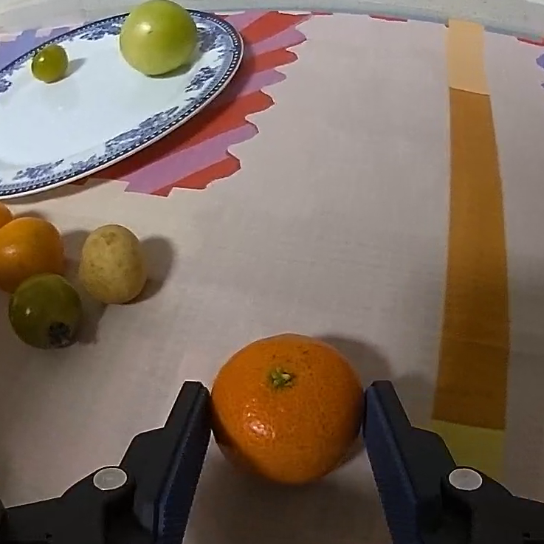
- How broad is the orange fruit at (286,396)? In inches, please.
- 1.5 inches.
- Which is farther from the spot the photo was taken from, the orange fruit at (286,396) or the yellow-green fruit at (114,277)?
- The yellow-green fruit.
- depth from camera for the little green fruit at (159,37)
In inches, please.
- 9.3 inches.
